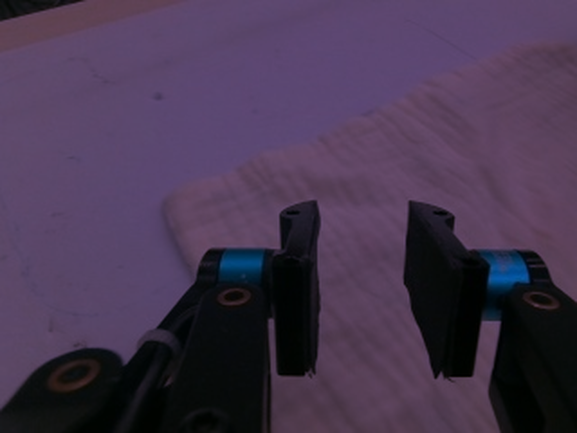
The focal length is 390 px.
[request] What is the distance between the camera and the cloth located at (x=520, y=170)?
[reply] 0.202 m
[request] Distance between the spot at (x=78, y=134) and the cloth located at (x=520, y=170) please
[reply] 0.243 m
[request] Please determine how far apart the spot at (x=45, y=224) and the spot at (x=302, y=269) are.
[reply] 0.162 m
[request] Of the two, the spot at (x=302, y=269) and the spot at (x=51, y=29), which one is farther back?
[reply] The spot at (x=51, y=29)
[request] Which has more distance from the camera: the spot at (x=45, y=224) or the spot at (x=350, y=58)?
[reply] The spot at (x=350, y=58)
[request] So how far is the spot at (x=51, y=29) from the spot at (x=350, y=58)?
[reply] 0.208 m
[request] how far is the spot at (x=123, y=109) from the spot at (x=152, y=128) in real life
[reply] 0.026 m
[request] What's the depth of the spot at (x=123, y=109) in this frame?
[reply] 0.236 m
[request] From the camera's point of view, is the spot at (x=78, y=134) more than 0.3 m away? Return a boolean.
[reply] False
